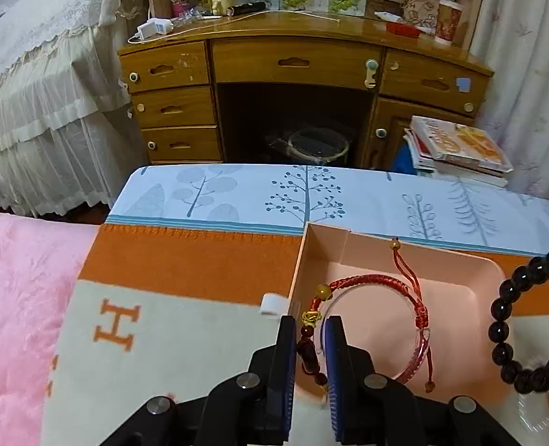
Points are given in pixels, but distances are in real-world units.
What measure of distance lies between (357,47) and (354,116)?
1.477ft

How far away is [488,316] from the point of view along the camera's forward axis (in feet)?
0.62

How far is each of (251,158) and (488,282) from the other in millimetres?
1087

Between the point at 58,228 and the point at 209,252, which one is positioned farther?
the point at 58,228

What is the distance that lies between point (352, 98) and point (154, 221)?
3.009 ft

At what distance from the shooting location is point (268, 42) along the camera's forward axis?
70.9 cm

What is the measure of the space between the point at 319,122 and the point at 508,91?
0.77 m

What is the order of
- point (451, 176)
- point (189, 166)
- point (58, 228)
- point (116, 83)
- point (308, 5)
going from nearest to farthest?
point (189, 166), point (58, 228), point (451, 176), point (116, 83), point (308, 5)

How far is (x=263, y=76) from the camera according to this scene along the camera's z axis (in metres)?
0.79

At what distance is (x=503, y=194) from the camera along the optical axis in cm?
32.2

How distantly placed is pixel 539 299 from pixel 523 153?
0.60 metres

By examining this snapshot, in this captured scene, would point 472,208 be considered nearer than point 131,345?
No

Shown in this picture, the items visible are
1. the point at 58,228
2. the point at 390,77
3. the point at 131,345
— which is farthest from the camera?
the point at 390,77

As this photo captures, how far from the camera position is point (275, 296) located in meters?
0.21

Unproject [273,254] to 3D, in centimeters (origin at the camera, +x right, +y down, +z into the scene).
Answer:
(-0.1, 2.9, 27.0)

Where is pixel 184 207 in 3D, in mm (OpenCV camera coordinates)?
(-102, -19, 319)

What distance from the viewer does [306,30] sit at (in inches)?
26.32

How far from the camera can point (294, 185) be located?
1.098ft

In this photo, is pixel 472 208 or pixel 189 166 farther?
pixel 189 166

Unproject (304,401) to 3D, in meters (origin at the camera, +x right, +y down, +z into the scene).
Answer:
(0.019, 0.129, 0.181)

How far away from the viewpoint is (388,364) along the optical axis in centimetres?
17.1

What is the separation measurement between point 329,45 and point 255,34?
0.679 ft

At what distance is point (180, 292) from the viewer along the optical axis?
9.71 inches
